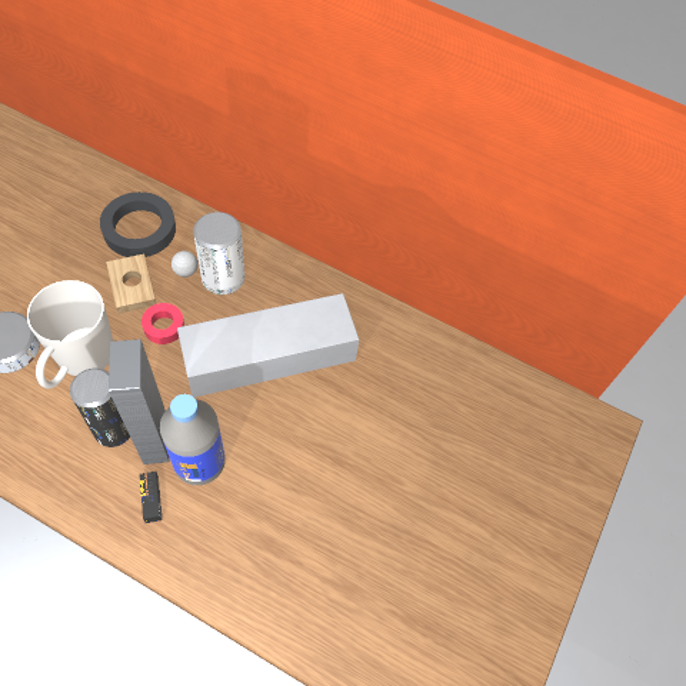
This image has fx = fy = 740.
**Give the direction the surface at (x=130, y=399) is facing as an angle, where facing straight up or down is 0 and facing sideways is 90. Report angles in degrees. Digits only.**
90

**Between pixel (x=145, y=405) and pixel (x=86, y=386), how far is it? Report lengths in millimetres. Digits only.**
105

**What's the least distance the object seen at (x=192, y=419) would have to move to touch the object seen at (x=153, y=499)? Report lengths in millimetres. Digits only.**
22

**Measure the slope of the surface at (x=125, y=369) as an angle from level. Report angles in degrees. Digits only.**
0

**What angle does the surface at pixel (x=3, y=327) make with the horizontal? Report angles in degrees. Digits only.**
0

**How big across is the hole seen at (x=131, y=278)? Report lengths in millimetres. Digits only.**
29

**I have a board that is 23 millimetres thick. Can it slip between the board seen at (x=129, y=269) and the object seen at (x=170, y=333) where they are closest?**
nope

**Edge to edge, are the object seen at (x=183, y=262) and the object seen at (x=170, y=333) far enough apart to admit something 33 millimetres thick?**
yep

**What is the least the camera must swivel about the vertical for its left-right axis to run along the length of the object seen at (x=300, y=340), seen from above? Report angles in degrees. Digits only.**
16

